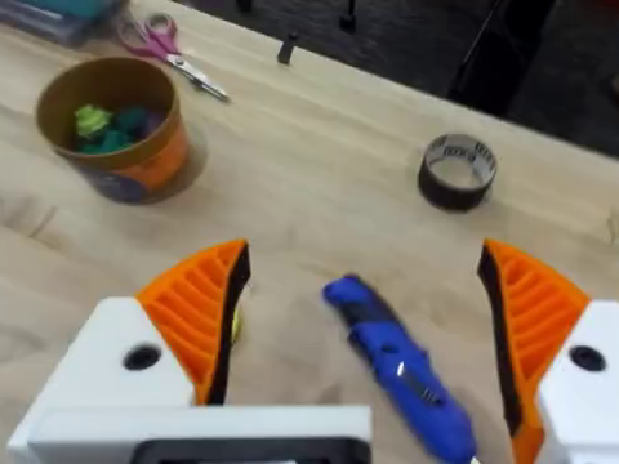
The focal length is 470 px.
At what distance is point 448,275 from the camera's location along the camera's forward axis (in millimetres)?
521

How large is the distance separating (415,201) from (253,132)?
228 mm

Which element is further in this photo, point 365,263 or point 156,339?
point 365,263

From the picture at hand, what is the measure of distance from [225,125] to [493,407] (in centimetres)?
45.9

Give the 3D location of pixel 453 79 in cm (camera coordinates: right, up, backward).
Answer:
(59.5, 63.4, -189.9)

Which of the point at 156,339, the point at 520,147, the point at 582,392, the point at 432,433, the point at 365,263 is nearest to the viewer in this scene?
the point at 582,392

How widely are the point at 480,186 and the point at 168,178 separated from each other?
1.168ft

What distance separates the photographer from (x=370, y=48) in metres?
1.979

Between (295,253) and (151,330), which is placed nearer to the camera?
(151,330)

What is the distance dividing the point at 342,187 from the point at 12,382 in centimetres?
38.9

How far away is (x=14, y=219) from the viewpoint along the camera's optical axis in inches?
21.83

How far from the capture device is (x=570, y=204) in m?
0.568

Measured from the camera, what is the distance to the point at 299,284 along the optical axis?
51.7cm

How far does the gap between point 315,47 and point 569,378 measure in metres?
2.041

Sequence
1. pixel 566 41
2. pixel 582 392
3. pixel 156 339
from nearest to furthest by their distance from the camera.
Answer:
pixel 582 392 < pixel 156 339 < pixel 566 41

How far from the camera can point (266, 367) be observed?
0.475 metres

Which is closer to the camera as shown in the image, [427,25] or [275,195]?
[275,195]

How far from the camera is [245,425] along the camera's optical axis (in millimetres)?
96

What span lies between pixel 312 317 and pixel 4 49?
571 mm

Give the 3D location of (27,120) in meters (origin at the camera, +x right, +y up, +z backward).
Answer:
(-0.351, 0.140, -0.623)

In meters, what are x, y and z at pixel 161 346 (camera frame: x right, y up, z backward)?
(-0.038, -0.030, -0.128)

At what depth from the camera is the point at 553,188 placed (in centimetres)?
57.9

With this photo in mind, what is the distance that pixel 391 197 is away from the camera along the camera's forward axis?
22.49 inches
